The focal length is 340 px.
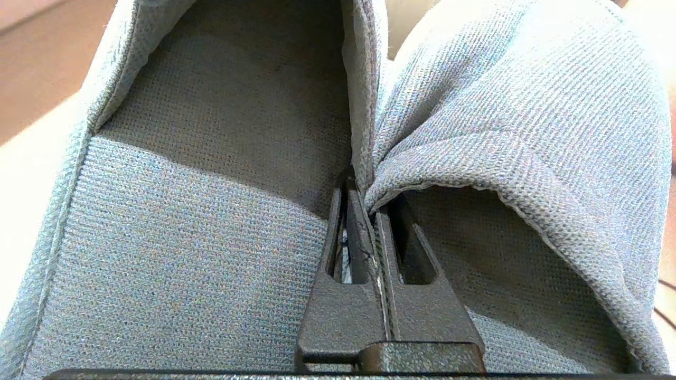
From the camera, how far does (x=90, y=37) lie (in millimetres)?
1000

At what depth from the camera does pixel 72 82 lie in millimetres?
906

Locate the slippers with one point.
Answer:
[210,210]

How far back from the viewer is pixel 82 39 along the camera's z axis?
0.993 metres

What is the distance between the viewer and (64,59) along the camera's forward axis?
0.950m
